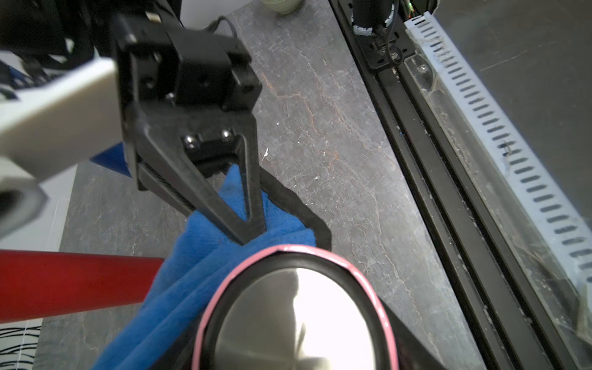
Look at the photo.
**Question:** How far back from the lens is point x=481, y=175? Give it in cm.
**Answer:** 25.0

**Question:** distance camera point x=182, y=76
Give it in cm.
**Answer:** 9.8

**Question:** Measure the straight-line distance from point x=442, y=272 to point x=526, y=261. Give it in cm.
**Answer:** 7.7

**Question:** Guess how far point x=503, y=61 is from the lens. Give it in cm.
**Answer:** 28.1

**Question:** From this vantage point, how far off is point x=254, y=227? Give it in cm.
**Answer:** 12.0

